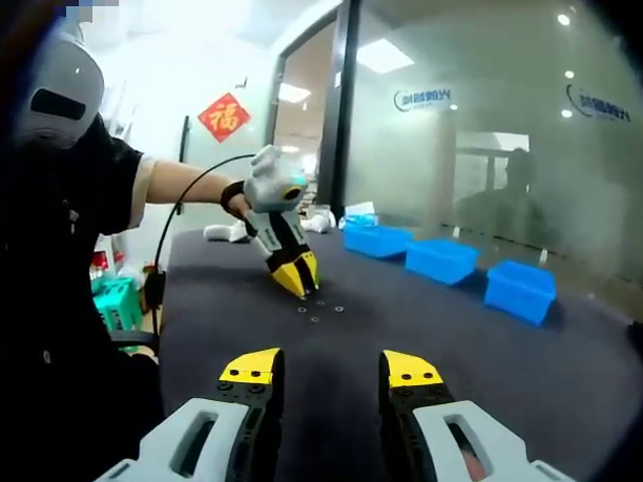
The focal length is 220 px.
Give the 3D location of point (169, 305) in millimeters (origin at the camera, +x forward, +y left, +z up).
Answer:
(218, 187, -76)

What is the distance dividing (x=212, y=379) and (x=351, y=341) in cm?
12.9

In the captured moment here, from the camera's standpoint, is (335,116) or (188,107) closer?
(335,116)

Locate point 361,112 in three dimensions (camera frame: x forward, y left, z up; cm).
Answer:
(86.6, -17.3, 57.5)

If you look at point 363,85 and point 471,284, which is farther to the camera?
point 363,85

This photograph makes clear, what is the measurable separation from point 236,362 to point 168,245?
1.860 metres

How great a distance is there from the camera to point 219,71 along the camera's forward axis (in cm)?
132.0

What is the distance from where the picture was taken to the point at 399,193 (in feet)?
2.475

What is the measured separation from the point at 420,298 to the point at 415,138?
0.608 m

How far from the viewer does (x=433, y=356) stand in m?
0.167

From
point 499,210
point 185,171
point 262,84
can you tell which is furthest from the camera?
point 262,84

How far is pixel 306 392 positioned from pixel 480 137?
71.2cm

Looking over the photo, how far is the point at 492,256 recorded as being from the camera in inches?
19.21

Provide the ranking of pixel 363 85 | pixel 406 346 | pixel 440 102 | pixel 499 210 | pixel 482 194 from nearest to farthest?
pixel 406 346
pixel 499 210
pixel 482 194
pixel 440 102
pixel 363 85

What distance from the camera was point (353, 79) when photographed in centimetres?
87.4

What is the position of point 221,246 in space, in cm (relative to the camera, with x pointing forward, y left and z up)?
(49.8, 24.2, -1.1)

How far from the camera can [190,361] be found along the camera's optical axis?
14.0 centimetres

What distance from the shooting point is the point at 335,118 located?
932 mm

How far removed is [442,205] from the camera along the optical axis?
61.4 cm

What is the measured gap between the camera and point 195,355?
14.9 cm

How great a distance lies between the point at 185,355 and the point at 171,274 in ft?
0.690

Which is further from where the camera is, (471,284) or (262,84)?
(262,84)

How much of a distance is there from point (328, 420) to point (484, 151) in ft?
2.276
